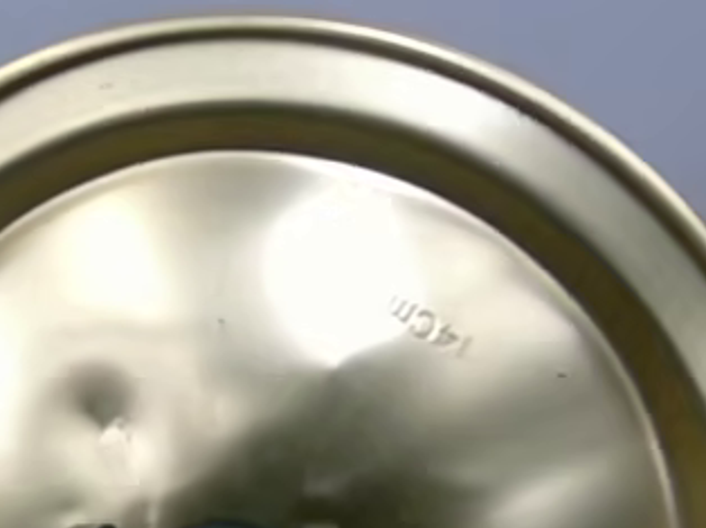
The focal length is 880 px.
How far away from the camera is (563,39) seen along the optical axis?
1.079 feet

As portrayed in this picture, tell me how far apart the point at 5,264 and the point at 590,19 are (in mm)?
243

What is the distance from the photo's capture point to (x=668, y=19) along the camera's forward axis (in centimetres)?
33.1

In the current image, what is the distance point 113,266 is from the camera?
0.151 m

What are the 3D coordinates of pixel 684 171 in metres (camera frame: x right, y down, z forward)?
(0.139, -0.038, 0.380)

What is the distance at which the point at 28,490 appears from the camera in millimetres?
148

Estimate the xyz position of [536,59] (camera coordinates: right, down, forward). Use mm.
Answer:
(66, -74, 332)

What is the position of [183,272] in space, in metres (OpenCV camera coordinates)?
(-0.029, 0.002, 0.151)

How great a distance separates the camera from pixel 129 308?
15.0 cm

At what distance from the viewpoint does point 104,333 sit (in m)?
0.150

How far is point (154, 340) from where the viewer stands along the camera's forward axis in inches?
5.89

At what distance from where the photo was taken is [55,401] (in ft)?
0.490

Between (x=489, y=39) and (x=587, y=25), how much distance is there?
0.036m

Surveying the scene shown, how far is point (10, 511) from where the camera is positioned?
0.484 ft
